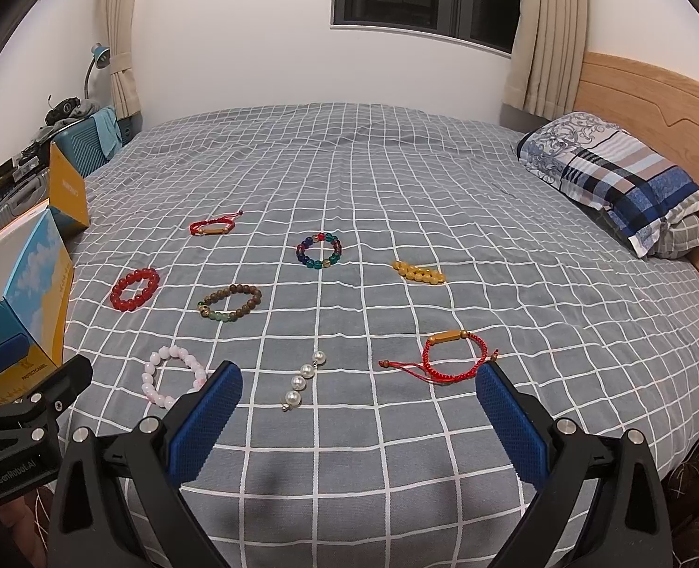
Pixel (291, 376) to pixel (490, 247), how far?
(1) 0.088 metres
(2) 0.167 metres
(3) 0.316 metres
3
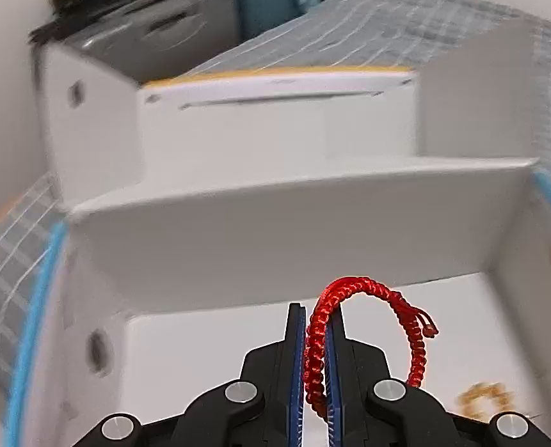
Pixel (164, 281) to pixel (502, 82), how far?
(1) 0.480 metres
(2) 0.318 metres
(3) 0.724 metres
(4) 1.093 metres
2
